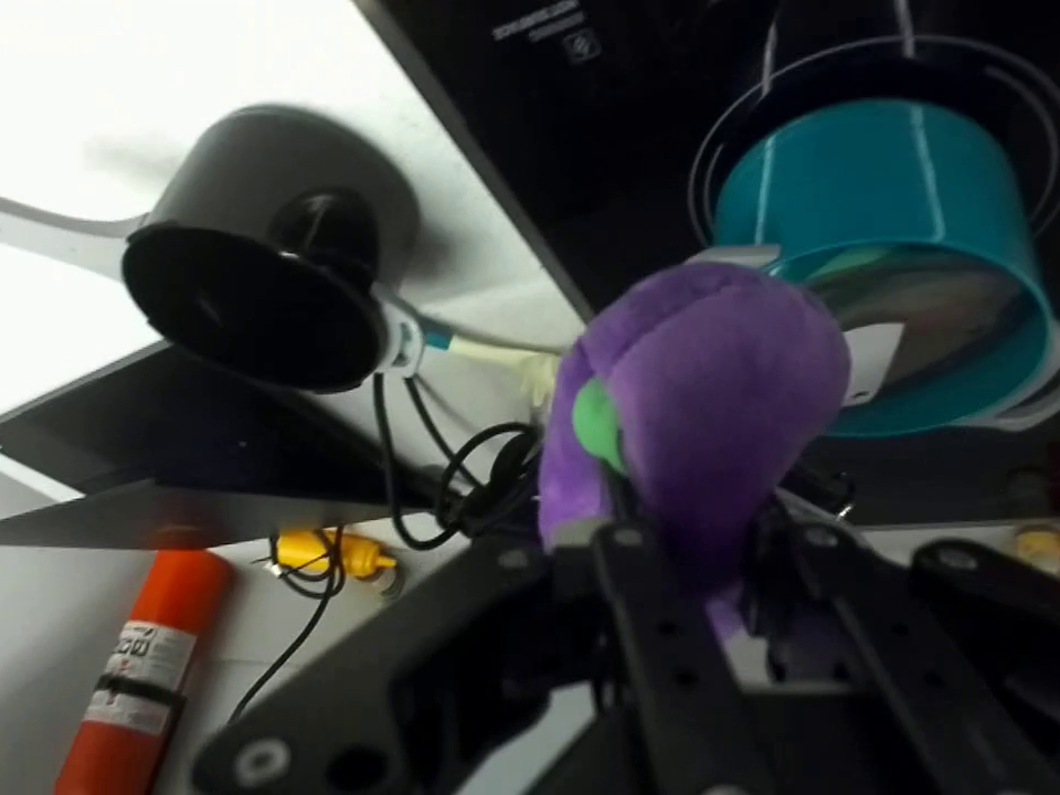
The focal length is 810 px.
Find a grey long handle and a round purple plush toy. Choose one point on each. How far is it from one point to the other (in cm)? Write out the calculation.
Grey long handle: pixel (81, 241), depth ~ 33.8 cm
Round purple plush toy: pixel (713, 351), depth ~ 13.5 cm
Difference in the image plane ~ 22.4 cm
Depth difference = 33.8 - 13.5 = 20.3 cm
Total distance = sqrt(difference in the image plane**2 + depth difference**2) = sqrt(22.4**2 + 20.3**2) = 30.2 cm
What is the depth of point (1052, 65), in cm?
27.0
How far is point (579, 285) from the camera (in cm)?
41.2
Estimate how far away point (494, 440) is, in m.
0.575
